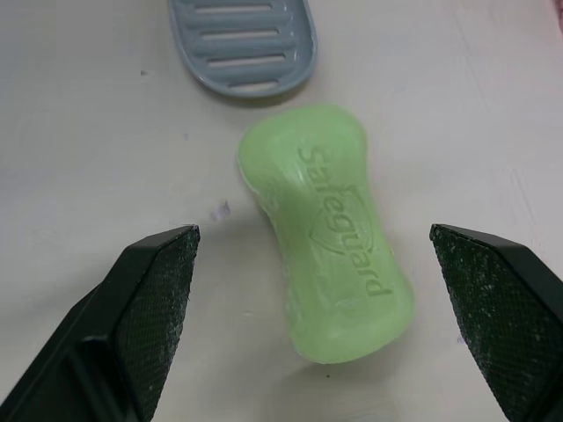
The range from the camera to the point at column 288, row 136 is 5.0 inches.
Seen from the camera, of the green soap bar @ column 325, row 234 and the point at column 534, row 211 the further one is the point at column 534, row 211.
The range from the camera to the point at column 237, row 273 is 4.4 inches.
